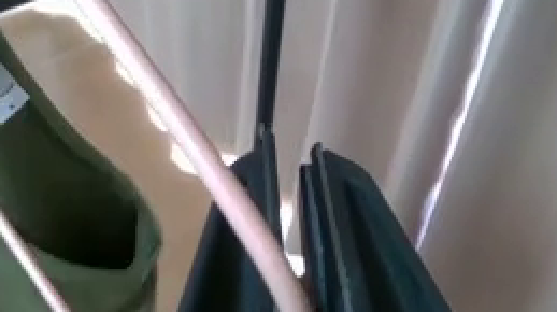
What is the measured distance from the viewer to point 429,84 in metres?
0.859

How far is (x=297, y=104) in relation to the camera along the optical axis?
1.146 metres

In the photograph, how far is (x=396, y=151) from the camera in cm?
97.9

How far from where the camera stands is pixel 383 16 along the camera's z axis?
85.6 cm

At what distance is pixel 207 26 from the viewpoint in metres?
1.198

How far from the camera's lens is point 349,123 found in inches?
40.61

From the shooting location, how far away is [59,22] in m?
1.773
